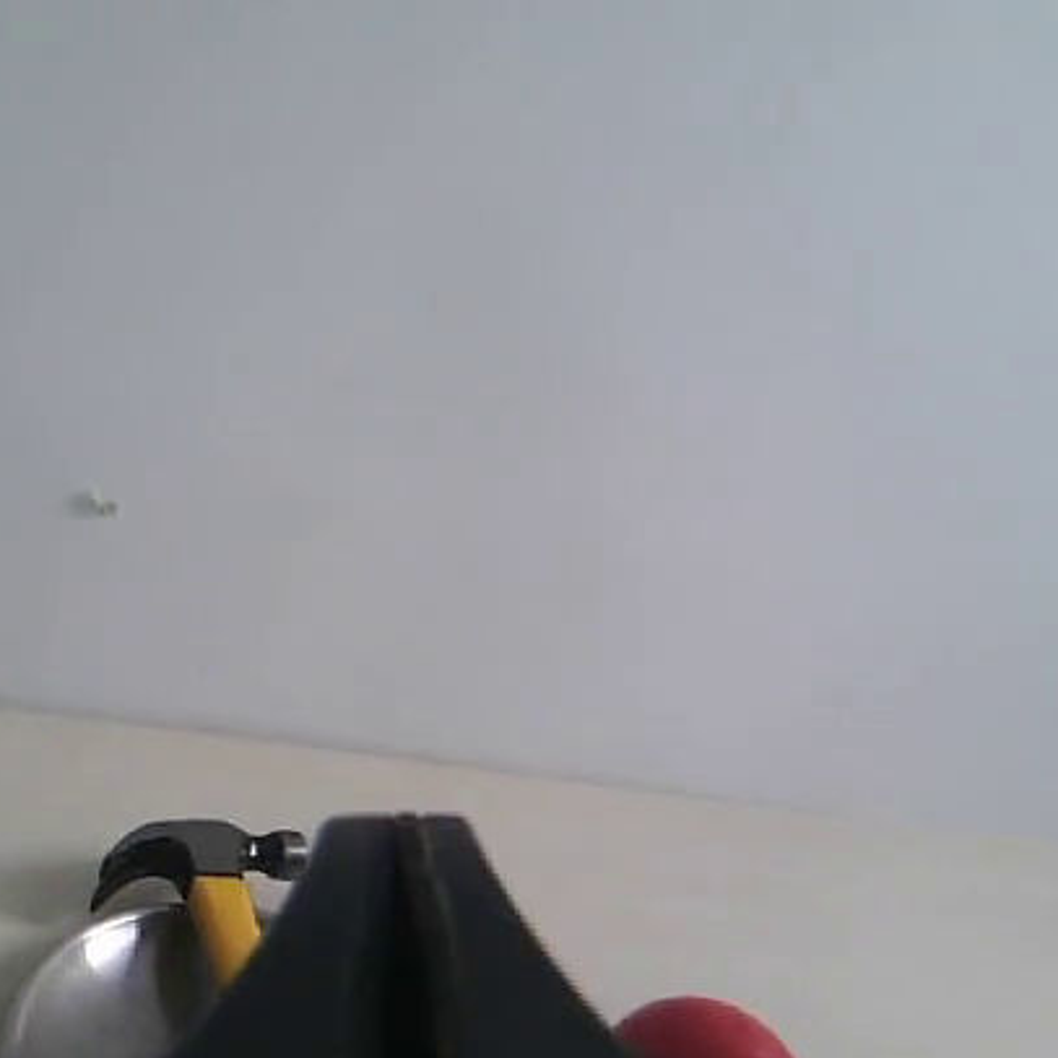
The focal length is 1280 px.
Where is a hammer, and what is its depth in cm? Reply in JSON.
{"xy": [206, 856], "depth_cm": 57.6}
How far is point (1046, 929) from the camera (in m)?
0.882
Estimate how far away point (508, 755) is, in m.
0.831
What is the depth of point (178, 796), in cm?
68.1
